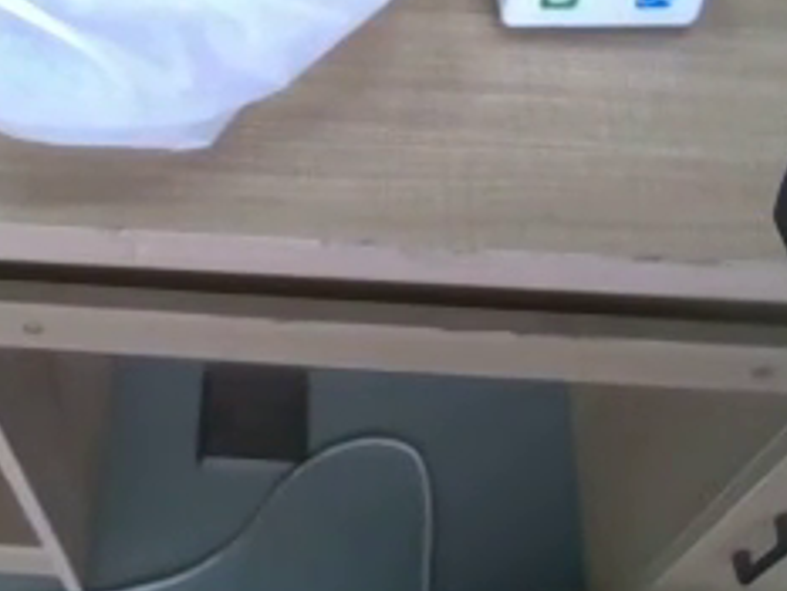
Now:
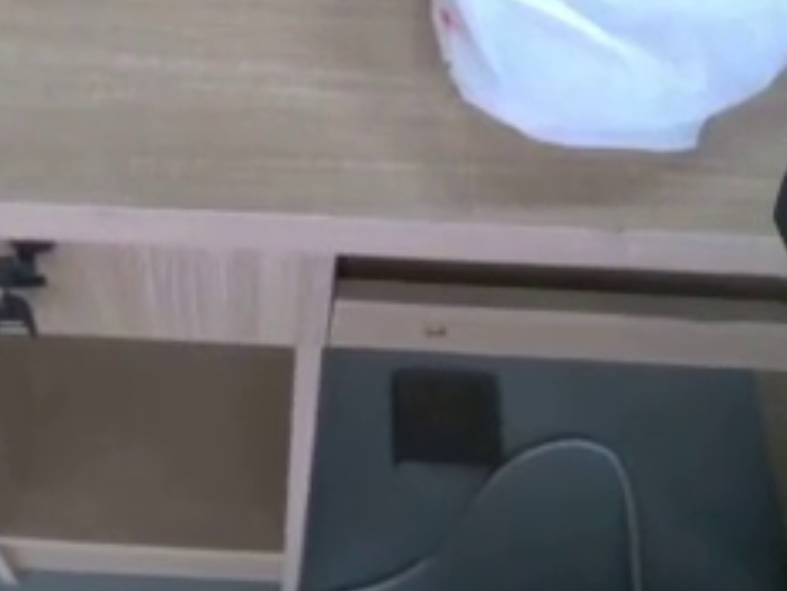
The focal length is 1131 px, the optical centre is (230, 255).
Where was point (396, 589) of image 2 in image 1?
[185, 584]
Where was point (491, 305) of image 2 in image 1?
[67, 302]
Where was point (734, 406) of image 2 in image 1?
[546, 406]
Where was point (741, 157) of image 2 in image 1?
[269, 156]
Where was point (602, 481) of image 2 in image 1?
[404, 479]
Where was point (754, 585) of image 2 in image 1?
[544, 585]
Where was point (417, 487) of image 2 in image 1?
[217, 483]
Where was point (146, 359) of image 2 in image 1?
out of view
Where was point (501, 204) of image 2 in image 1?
[10, 201]
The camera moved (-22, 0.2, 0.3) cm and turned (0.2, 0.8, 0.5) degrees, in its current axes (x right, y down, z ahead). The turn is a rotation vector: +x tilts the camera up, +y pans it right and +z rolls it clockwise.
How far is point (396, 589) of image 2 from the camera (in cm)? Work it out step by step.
Same point in image 1: (185, 584)
Lens distortion: small
Corrected for the turn = (185, 584) rotated by (-0.2, -0.8, -0.5) degrees = (172, 589)
Disparity in x = 172 - 396 = -224 px
Pixels from centre = 172 - 230 = -58 px
Depth = (focal length * move right - pixels from centre * move ahead) / disparity = (1131 * (-22) - (-58) * 0.3) / (-224) = (-24882 - (-17.4)) / (-224) = -24864.6 / (-224) = 111.0 cm
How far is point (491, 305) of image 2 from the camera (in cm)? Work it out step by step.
Same point in image 1: (67, 302)
Lens distortion: small
Corrected for the turn = (67, 302) rotated by (-0.2, -0.8, -0.5) degrees = (51, 308)
Disparity in x = 51 - 491 = -440 px
Pixels from centre = 51 - 230 = -179 px
Depth = (focal length * move right - pixels from centre * move ahead) / disparity = (1131 * (-22) - (-179) * 0.3) / (-440) = (-24882 - (-53.7)) / (-440) = -24828.3 / (-440) = 56.4 cm
